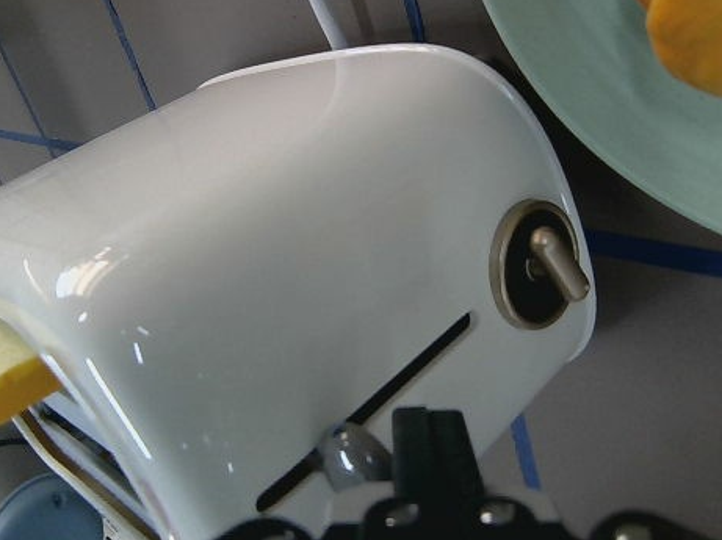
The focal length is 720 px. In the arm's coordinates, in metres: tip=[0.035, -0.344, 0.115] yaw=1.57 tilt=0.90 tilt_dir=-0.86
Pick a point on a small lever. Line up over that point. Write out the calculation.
Small lever: at (342, 451)
Going straight down, the gripper lands at: (668, 214)
Error right in the picture ≈ -0.016 m
Error up in the picture ≈ -0.001 m
Picture right, in the arm's axes = (cos(yaw), sin(yaw)) = (cos(1.57), sin(1.57)) = (0.001, 1.000)
Picture up, in the arm's axes = (-sin(yaw), cos(yaw)) = (-1.000, 0.001)
Move = error right × picture right + error up × picture up = -0.016 × (0.001, 1.000) + (-0.001) × (-1.000, 0.001) = (0.001, -0.016) m
Target = tip + move = (0.035, -0.344) + (0.001, -0.016) = (0.036, -0.360) m
Distance to move = √(0.001² + (-0.016)²) = 0.016 m
Already lined up (within 0.02 m)? 0.016 < 0.02, so yes
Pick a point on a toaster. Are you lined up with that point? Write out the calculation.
Toaster: at (260, 268)
Going straight down, the gripper lands at: (668, 214)
Error right in the picture ≈ -0.051 m
Error up in the picture ≈ 0.027 m (measured in the arm's xy plane; from this camera angle, the point appears below the landing spot)
Picture right, in the arm's axes = (cos(yaw), sin(yaw)) = (cos(1.57), sin(1.57)) = (0.001, 1.000)
Picture up, in the arm's axes = (-sin(yaw), cos(yaw)) = (-1.000, 0.001)
Move = error right × picture right + error up × picture up = -0.051 × (0.001, 1.000) + 0.027 × (-1.000, 0.001) = (-0.027, -0.051) m
Target = tip + move = (0.035, -0.344) + (-0.027, -0.051) = (0.008, -0.395) m
Distance to move = √((-0.027)² + (-0.051)²) = 0.058 m
Lined up (within 0.02 m)? 0.058 ≥ 0.02, so no
